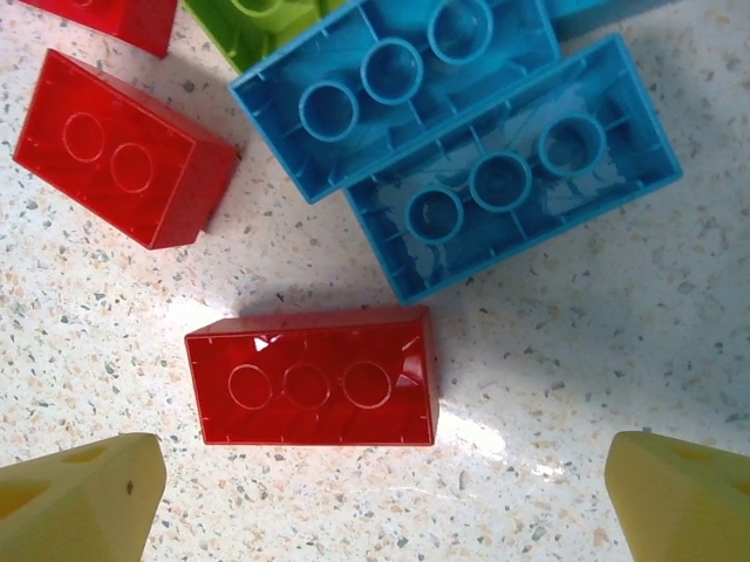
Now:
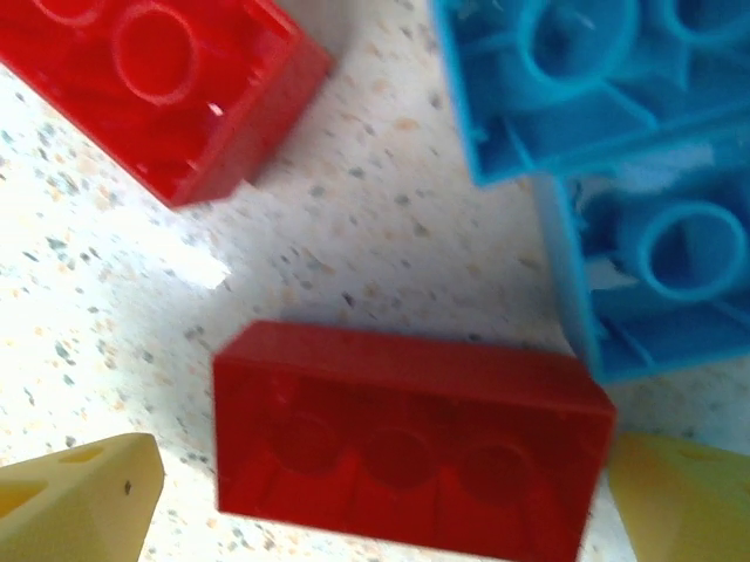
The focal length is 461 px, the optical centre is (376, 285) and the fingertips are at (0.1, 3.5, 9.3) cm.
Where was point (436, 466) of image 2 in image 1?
[329, 386]
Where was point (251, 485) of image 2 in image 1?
[222, 421]
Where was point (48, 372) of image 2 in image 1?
[102, 387]
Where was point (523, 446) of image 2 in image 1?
[378, 360]
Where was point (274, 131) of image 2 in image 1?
[212, 198]
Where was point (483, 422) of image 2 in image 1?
[351, 349]
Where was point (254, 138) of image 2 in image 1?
[198, 204]
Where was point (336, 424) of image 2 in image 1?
[266, 369]
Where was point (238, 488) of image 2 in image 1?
[214, 424]
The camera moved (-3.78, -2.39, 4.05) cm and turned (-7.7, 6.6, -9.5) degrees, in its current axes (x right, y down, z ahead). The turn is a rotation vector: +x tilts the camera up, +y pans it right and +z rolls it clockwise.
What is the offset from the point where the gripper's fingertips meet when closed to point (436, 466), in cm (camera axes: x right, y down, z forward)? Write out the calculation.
Same point in image 1: (329, 386)
Lens distortion: small
Corrected for the turn = (329, 386) rotated by (7.7, -6.6, 9.5) degrees = (265, 311)
Disparity in x = 265 − 436 = -171 px
Pixels from centre = 265 − 376 = -111 px
Depth = (focal length × move right − pixels from centre × move ahead) ÷ disparity = (461 × (-3.78) − (-111) × 4.05) ÷ (-171) = (-1742.58 − (-449.55)) ÷ (-171) = -1293.03 ÷ (-171) = 7.6 cm
Right of the camera = (x − centre x) × depth ÷ focal length = (436 − 376) × 7.6 ÷ 461 = 1.0 cm
Down from the camera = (y − centre y) × depth ÷ focal length = (466 − 285) × 7.6 ÷ 461 = 3.0 cm
From the fingertips = (right, down, depth) − fingertips = (1.0, 3.0, 7.6) − (0.1, 3.5, 9.3) = (0.9, -0.5, -1.7) cm
Between the fingers? maybe
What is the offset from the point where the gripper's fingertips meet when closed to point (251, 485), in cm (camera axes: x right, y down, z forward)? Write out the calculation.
Same point in image 1: (222, 421)
Lens distortion: small
Corrected for the turn = (222, 421) rotated by (7.7, -6.6, 9.5) degrees = (150, 329)
Disparity in y = 329 − 485 = -156 px
Pixels from centre = 329 − 285 = 44 px
Depth = (focal length × move down − pixels from centre × move ahead) ÷ disparity = (461 × (-2.39) − 44 × 4.05) ÷ (-156) = (-1101.79 − 178.2) ÷ (-156) = -1279.99 ÷ (-156) = 8.2 cm
Right of the camera = (x − centre x) × depth ÷ focal length = (251 − 376) × 8.2 ÷ 461 = -2.2 cm
Down from the camera = (y − centre y) × depth ÷ focal length = (485 − 285) × 8.2 ÷ 461 = 3.6 cm
From the fingertips = (right, down, depth) − fingertips = (-2.2, 3.6, 8.2) − (0.1, 3.5, 9.3) = (-2.3, 0.1, -1.1) cm
Between the fingers? maybe
